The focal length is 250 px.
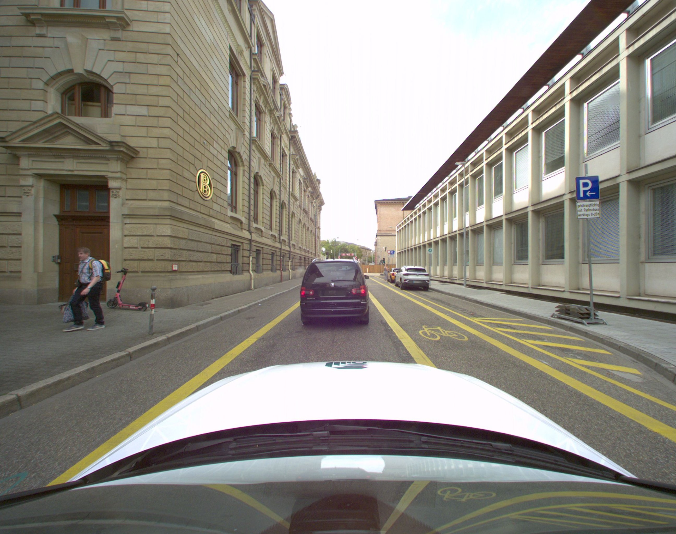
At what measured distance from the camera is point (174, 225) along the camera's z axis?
857 centimetres

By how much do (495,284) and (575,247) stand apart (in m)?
5.26

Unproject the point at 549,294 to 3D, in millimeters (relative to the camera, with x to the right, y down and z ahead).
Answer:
(8586, 1188, 10517)

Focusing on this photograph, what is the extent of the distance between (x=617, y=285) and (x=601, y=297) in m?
0.56

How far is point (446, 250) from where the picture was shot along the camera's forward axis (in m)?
23.0

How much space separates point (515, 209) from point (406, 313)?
31.6ft

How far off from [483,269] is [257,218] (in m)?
15.6

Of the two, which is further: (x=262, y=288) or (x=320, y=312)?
(x=262, y=288)

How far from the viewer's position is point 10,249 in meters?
7.96

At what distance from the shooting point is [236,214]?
14404mm

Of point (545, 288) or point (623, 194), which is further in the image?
point (545, 288)

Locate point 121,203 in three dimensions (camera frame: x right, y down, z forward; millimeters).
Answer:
(-7099, -1954, 8117)

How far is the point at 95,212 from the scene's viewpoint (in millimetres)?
8653

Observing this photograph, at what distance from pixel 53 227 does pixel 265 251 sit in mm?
10531

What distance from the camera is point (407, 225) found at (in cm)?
3691

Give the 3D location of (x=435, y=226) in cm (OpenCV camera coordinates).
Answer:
(925, -377, 2518)

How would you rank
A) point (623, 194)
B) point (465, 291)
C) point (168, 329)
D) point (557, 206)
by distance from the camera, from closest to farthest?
point (168, 329), point (623, 194), point (557, 206), point (465, 291)

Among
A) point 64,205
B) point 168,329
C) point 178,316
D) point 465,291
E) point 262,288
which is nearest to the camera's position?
point 168,329

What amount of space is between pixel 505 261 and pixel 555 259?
2926mm

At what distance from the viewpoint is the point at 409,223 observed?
3601cm

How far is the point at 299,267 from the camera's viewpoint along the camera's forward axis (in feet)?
103

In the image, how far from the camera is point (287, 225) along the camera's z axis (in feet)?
83.8

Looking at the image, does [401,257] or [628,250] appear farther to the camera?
[401,257]
